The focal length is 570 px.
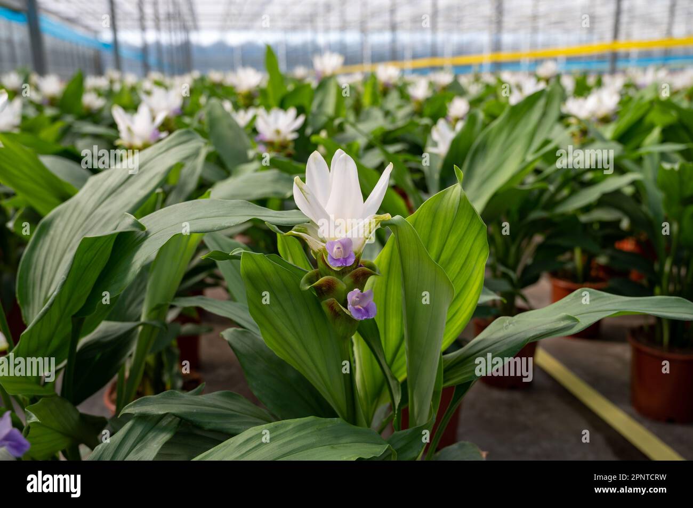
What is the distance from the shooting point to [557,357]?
2.29 metres

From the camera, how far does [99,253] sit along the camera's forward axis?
76 centimetres

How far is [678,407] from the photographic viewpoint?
177cm

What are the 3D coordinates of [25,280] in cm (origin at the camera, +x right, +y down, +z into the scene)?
(-51, 4, 91)

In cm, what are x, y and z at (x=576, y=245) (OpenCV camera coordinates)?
(75, -3, 186)

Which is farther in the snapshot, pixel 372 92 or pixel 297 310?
pixel 372 92

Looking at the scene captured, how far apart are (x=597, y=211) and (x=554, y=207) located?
0.36 meters

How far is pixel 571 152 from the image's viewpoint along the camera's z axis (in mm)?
1665

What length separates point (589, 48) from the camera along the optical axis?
626cm

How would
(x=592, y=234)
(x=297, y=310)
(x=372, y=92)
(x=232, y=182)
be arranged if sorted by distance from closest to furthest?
1. (x=297, y=310)
2. (x=232, y=182)
3. (x=592, y=234)
4. (x=372, y=92)

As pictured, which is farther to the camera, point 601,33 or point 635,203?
point 601,33

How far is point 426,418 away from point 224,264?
397mm

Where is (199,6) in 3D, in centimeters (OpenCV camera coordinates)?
(-548, -922, 2119)

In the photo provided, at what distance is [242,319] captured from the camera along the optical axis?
0.86m

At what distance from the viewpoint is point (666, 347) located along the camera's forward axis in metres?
1.77

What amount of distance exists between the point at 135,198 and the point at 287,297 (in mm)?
357

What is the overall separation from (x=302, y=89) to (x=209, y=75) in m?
4.62

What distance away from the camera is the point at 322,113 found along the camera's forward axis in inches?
88.9

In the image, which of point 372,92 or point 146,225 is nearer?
point 146,225

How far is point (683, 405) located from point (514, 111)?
1.08 meters

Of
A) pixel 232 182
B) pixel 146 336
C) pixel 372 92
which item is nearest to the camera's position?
pixel 146 336

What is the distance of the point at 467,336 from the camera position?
96.6 inches

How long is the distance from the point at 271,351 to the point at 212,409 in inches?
5.6
